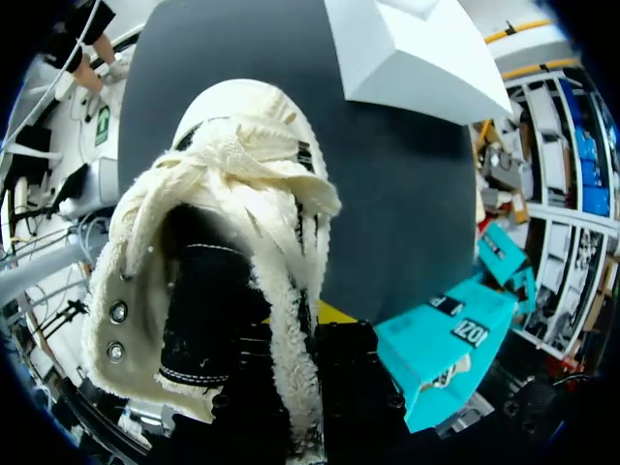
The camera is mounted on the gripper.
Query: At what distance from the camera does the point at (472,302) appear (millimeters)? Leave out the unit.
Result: 306
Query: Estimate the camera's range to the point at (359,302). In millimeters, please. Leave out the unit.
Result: 320
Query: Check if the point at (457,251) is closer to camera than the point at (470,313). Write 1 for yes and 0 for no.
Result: 0
